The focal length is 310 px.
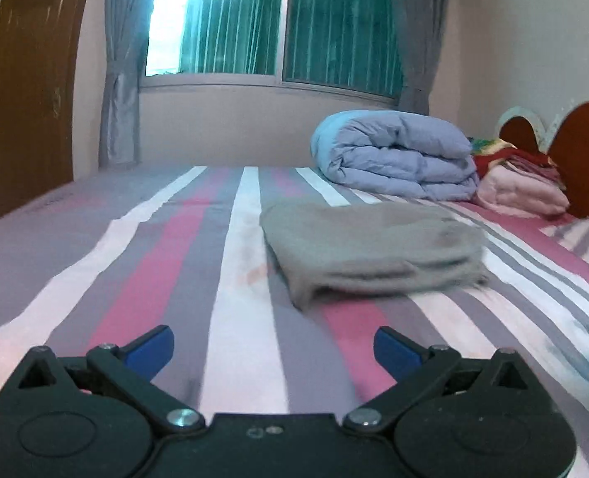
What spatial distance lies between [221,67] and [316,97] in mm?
558

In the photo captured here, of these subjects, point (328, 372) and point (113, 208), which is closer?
point (328, 372)

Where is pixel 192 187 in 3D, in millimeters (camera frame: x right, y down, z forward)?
(-267, -141, 780)

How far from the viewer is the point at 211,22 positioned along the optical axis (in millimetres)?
1423

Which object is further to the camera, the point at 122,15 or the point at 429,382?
the point at 122,15

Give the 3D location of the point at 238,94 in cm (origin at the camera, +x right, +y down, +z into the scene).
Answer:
(-28.7, -78.2, 151.0)

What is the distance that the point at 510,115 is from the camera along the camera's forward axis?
127.0 centimetres

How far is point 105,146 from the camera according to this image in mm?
1370

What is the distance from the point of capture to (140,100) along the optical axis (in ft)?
4.62

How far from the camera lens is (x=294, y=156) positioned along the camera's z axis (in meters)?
1.66

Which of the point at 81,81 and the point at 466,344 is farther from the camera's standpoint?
the point at 81,81

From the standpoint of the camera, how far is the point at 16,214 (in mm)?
480

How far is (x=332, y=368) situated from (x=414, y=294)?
0.553ft

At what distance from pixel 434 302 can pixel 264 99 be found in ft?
4.93

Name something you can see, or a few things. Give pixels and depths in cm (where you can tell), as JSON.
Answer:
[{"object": "rolled pale-blue duvet", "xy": [398, 157], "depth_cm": 93.9}, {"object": "red headboard", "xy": [585, 149]}, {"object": "brown wooden door", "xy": [30, 95]}, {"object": "striped bed", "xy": [241, 240], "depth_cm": 44.5}, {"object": "green-curtained window", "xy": [282, 29]}, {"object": "folded pants", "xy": [369, 244]}]

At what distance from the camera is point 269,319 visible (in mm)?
263

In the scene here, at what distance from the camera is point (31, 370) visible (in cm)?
6.1

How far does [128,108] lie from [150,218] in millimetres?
1230
